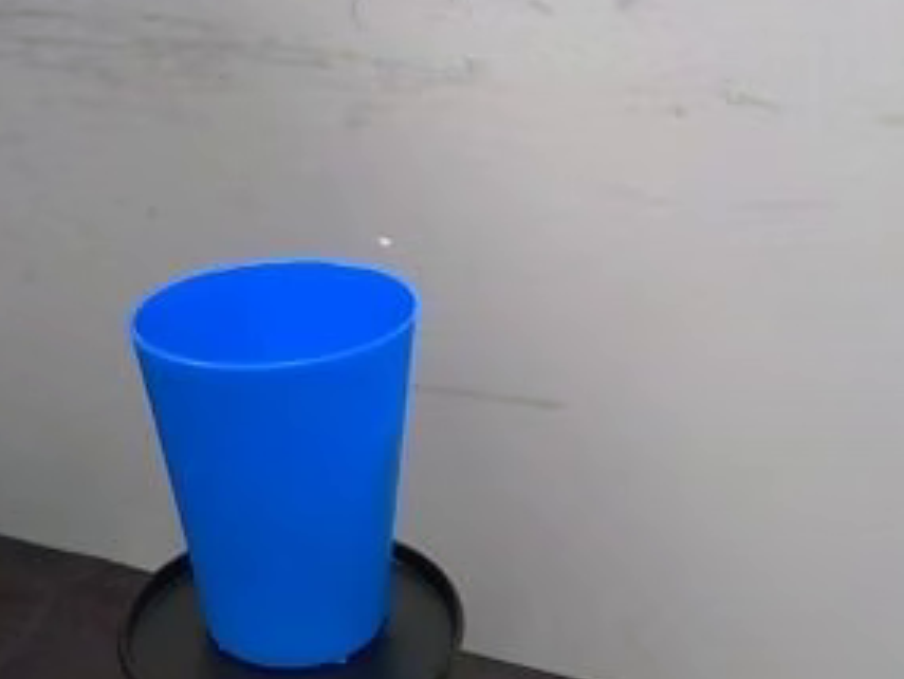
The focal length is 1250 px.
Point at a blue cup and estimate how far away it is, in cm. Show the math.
Position in the image: (268, 544)
Endpoints: (275, 261), (275, 667)
Size in pixels = 667 - 261 = 406 px
Actual size ≈ 9.6 cm
Distance = focal length * actual size / size in pixels = 1250 * 9.6 / 406 = 29.6 cm
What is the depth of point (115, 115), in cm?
77.1
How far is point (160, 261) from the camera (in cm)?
80.6
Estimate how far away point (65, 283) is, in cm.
84.9
